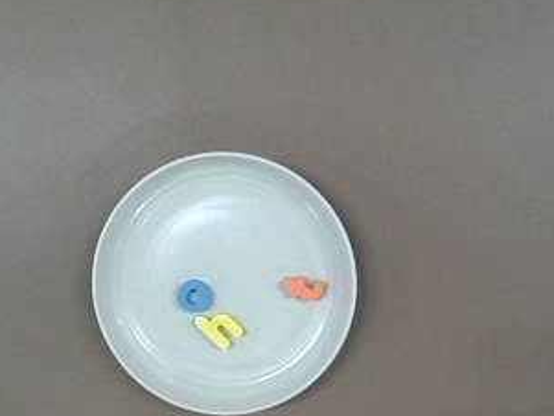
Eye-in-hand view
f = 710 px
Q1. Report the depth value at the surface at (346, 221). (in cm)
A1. About 55.0 cm.

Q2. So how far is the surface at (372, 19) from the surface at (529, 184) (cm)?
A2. Close to 17.1 cm.

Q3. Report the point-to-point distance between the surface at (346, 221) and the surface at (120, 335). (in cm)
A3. Roughly 19.5 cm in a straight line.

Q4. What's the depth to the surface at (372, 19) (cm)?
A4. 54.7 cm.

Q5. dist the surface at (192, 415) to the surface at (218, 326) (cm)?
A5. About 7.8 cm, straight-line.

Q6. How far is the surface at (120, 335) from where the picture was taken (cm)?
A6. Maybe 54.4 cm.

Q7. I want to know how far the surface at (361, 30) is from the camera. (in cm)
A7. Depth: 54.8 cm.

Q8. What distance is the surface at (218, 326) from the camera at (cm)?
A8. Estimated at 54.6 cm.

